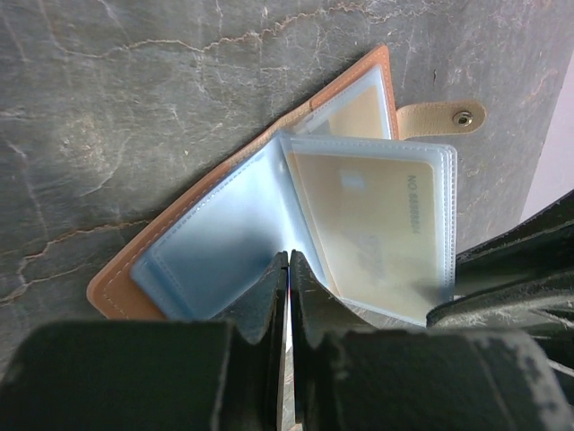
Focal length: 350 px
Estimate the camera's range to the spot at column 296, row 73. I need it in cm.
Roughly 13.6 cm from the viewpoint.

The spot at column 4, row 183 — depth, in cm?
About 7.9 cm.

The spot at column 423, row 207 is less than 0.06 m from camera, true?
Nope

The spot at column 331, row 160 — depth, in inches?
5.0 in from the camera.

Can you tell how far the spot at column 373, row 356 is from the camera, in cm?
That's 3.2 cm.

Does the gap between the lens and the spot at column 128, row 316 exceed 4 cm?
Yep

